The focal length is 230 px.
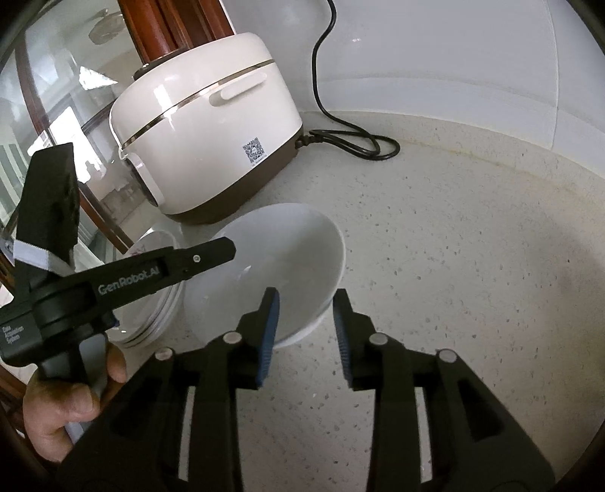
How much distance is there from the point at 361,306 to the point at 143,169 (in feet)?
0.84

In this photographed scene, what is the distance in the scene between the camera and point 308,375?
0.435 ft

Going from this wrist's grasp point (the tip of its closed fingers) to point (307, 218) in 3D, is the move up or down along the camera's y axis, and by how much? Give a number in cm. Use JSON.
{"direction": "up", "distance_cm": 5.0}

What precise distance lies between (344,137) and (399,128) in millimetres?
87

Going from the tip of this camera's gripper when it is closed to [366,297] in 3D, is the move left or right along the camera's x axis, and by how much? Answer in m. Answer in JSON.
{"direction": "right", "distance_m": 0.044}

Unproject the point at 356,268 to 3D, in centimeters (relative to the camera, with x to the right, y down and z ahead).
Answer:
(4.2, 2.2, 17.6)

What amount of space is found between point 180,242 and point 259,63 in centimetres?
25.5

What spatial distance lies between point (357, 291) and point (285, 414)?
0.10 meters

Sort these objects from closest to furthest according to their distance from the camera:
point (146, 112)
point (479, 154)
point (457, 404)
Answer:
point (457, 404) → point (146, 112) → point (479, 154)

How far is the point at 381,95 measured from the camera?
0.838ft

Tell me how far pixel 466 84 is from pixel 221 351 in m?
0.31

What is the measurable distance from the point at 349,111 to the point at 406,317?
0.30m

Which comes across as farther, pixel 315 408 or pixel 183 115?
pixel 183 115

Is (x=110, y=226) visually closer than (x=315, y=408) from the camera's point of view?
No

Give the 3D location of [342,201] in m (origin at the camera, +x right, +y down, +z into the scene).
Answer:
(0.041, -0.039, 0.233)

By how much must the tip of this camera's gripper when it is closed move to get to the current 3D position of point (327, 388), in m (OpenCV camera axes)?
(0.014, 0.056, -0.006)

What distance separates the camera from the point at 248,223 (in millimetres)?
170

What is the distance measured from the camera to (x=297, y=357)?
14.4 centimetres

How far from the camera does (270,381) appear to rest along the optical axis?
137mm

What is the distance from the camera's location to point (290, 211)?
0.16 metres

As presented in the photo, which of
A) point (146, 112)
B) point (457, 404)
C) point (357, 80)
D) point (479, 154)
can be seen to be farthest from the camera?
point (357, 80)

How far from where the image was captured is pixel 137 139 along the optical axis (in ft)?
0.62

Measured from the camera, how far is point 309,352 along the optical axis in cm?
14.3

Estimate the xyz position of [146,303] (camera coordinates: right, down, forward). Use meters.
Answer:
(-0.180, 0.074, 0.218)

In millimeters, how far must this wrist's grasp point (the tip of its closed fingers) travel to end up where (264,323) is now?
44

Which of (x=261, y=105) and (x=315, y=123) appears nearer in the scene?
(x=261, y=105)

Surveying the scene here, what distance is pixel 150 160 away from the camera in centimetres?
20.6
